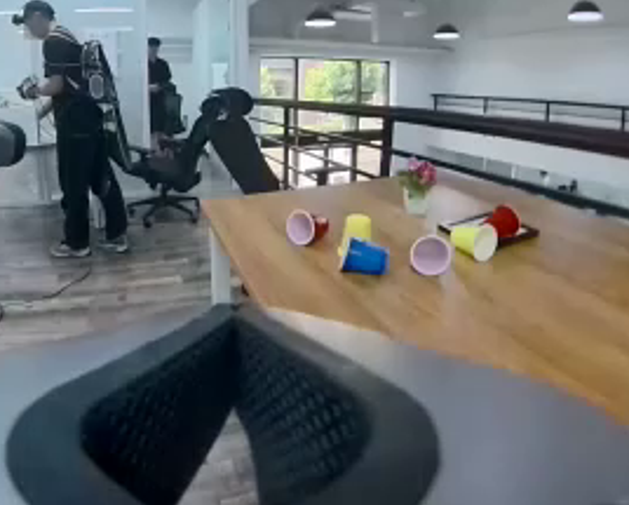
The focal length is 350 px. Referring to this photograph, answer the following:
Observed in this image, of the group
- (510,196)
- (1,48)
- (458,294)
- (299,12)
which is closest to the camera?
(458,294)

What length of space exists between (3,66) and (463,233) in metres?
3.662

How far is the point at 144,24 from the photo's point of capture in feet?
8.384

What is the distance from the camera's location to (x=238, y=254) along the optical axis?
71.8 centimetres

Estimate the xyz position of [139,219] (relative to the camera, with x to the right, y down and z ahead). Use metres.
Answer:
(-1.453, -0.218, 2.769)

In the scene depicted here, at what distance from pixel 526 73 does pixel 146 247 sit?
634.4cm

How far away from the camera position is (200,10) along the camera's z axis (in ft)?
9.344

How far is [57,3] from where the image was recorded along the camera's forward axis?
206.3cm

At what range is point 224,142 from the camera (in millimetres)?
1523

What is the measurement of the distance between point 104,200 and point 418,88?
6193 millimetres

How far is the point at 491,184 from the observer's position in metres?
1.243

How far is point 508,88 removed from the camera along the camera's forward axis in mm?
5618

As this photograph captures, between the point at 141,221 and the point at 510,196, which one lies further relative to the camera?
the point at 141,221

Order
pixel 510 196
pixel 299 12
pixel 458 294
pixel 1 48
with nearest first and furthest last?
pixel 458 294
pixel 510 196
pixel 1 48
pixel 299 12

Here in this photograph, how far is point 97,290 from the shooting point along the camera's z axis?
6.063 feet

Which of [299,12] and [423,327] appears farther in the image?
[299,12]

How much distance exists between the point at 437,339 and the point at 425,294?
11.4 centimetres

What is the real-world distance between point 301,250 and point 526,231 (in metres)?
0.539

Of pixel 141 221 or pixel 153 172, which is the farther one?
pixel 141 221

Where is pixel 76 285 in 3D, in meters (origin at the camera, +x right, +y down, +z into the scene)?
(-1.359, 0.271, 1.847)

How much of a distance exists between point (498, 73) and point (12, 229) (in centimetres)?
735.6

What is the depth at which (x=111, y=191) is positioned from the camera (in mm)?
2157

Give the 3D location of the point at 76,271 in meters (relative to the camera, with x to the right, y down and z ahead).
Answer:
(-1.460, 0.201, 1.970)
